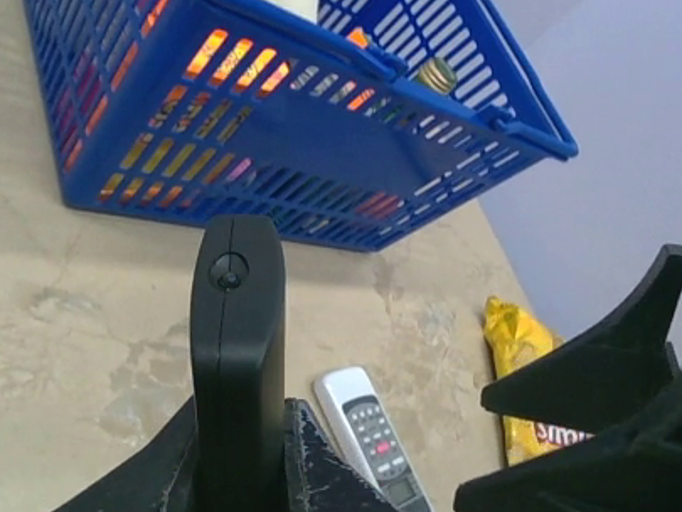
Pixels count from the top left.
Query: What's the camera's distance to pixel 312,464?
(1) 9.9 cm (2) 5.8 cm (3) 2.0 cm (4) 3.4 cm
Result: 1
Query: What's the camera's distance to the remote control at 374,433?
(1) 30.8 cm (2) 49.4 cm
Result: 2
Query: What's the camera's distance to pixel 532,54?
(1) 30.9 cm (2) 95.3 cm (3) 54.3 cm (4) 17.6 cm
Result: 2
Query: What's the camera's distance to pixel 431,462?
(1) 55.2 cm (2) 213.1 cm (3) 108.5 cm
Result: 1
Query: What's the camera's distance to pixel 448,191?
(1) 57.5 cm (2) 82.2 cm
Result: 1
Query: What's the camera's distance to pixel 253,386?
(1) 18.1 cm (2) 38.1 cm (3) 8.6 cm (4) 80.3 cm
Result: 3
